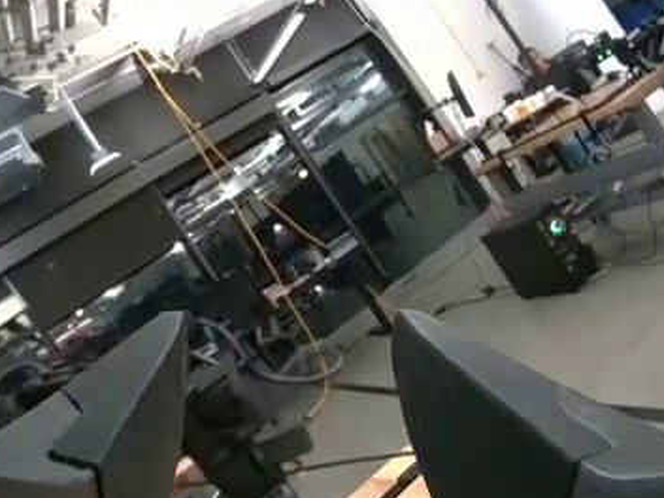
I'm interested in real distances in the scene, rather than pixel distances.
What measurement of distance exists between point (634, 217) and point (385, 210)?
1.685 metres

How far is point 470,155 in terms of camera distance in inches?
168.54

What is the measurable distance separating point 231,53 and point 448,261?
235.7 centimetres

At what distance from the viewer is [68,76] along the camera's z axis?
3.656 meters

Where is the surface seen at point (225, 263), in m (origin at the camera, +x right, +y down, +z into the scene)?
(-0.812, 0.104, 4.563)

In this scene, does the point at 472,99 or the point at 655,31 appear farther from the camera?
the point at 472,99

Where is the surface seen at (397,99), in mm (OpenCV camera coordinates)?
(505, -1217, 5070)

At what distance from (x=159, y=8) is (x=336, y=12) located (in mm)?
1700

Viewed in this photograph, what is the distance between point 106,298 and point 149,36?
74.44 inches

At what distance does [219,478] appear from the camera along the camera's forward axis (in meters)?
0.607

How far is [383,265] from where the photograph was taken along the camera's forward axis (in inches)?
189.47

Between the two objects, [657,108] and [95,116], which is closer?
[657,108]

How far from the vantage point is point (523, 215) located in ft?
11.936

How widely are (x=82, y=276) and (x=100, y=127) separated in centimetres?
115.2

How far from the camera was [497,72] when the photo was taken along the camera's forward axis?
4644 mm

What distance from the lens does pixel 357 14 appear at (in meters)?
5.068

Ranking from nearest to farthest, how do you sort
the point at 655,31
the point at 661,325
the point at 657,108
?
the point at 661,325
the point at 655,31
the point at 657,108

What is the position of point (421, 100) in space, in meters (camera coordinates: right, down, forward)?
(0.704, -1.206, 5.111)

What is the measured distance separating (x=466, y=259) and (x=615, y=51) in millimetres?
2147

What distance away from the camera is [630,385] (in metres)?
2.490

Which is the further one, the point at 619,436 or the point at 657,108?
the point at 657,108

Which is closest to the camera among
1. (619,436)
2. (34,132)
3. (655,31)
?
(619,436)

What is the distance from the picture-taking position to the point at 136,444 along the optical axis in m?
0.068
